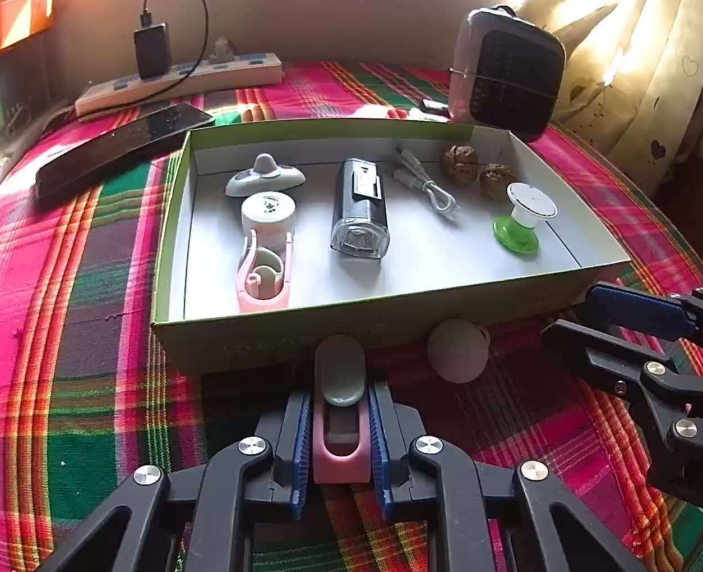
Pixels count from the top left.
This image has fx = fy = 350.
Given 6 in, is the power strip nearer the camera than that? Return a boolean.
false

At which pixel can you see the soft bright checked cloth, and how far away, in inches?
(x=58, y=302), 5.2 in

Where in the image do you see a small pink holder, and how far from the camera (in inches)?
(x=341, y=462), 3.6 in

